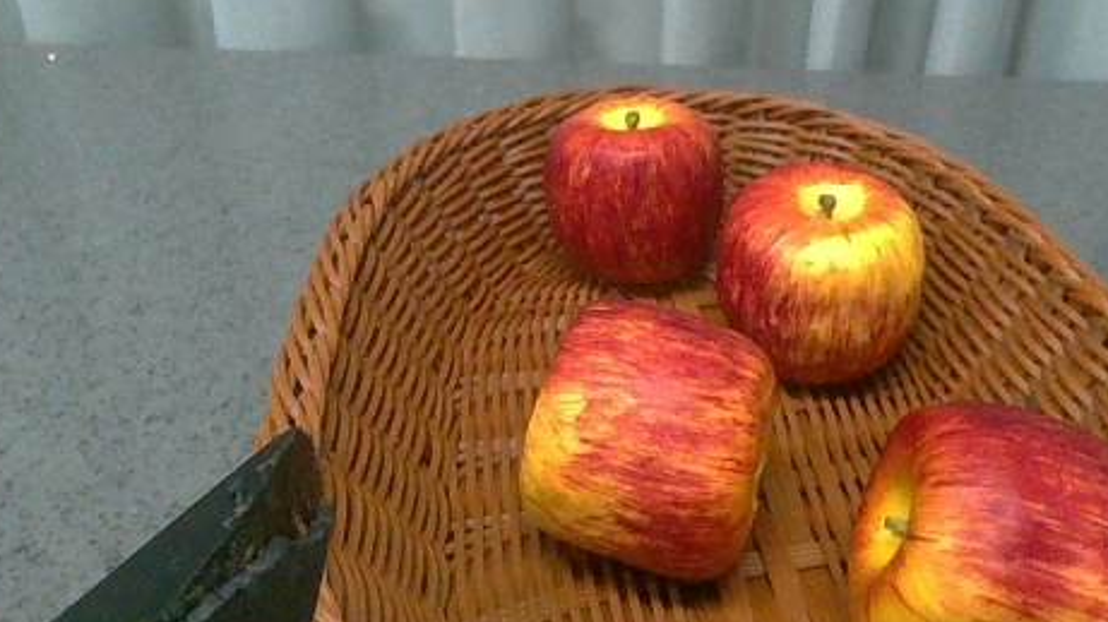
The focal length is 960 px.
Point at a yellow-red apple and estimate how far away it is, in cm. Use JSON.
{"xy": [823, 258], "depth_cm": 29.8}
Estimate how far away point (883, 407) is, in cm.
32.5
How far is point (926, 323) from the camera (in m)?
0.343
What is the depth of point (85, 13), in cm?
66.9
